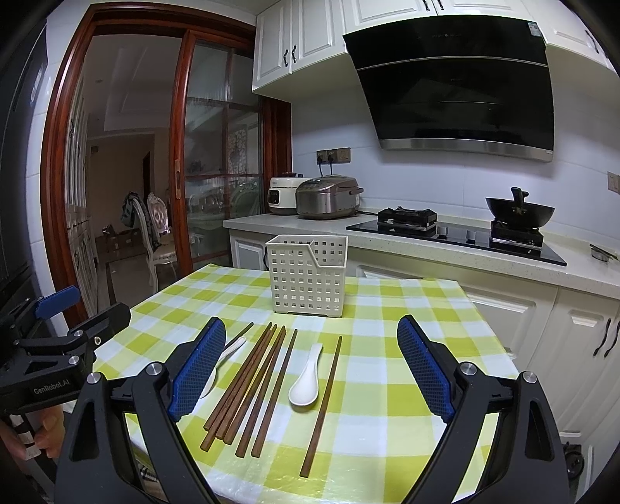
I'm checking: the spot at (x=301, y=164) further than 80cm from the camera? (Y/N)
Y.

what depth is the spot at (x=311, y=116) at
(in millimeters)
About 1454mm.

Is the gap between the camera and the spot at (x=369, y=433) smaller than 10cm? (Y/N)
N.

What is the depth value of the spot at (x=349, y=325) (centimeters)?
About 44cm.

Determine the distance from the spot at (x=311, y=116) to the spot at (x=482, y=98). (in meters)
About 1.13m.

